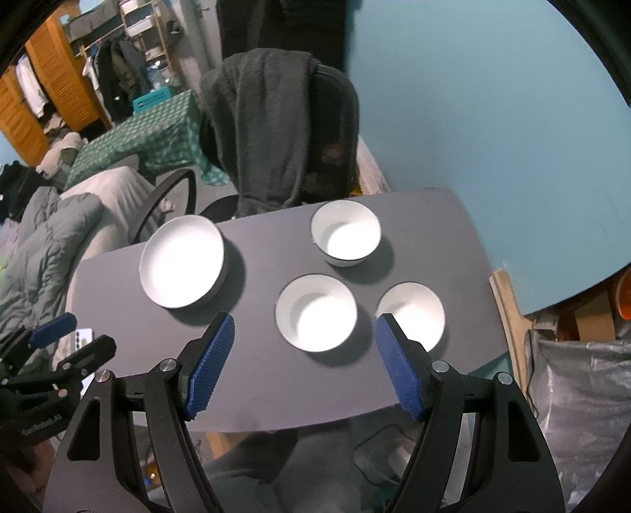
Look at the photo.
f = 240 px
Prompt: What's the distance to the small bowl at (412, 315) from the camera position? Answer in a sentence. If something is missing from the image, reply 'none'.
Response: The camera is 339 millimeters from the small bowl at (412, 315).

Prompt: From the camera, how far is the plate at (182, 261)? Tell me briefly. If something is missing from the image, reply 'none'.
Response: Roughly 391 millimeters from the viewpoint.

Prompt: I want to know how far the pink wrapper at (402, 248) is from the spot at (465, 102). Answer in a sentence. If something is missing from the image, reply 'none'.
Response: none

Prompt: Tell me the distance between the spot at (308, 325) and the spot at (428, 304). Tell me briefly.
Response: Estimated: 180 millimeters.

Prompt: does the table at (256, 378) exceed 100 millimeters in distance from the camera
True or false? If something is missing from the image, reply 'none'.
Response: True.

Prompt: For the spot at (441, 341) and the spot at (247, 198), which is farther from the camera? Tell me briefly.
Response: the spot at (247, 198)

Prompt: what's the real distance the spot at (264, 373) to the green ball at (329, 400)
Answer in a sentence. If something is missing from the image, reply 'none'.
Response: none

